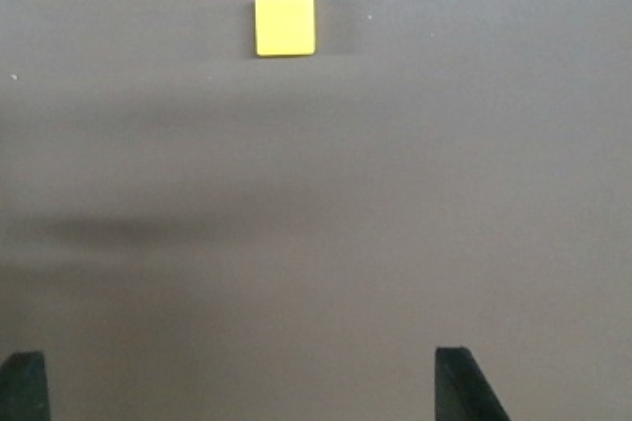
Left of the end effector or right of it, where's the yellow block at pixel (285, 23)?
right
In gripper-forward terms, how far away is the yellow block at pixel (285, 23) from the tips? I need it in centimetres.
43.5 centimetres
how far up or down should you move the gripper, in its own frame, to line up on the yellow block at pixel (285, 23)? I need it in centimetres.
9.6 centimetres up
